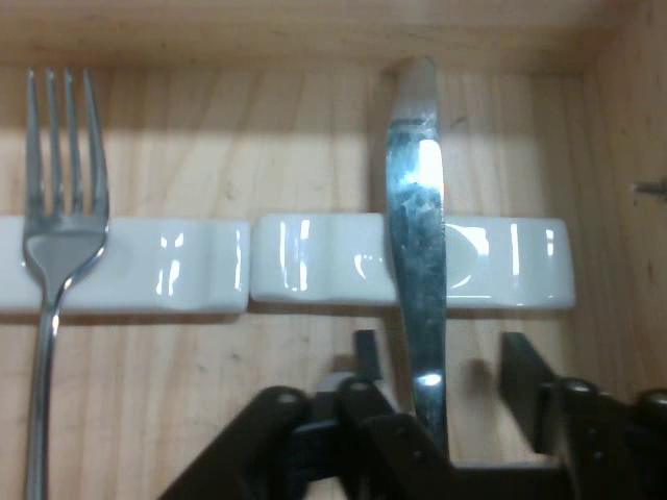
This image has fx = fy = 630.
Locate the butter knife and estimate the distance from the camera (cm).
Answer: <417, 240>, 22.0cm
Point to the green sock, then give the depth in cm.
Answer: Green sock not visible
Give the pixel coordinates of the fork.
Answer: <60, 208>
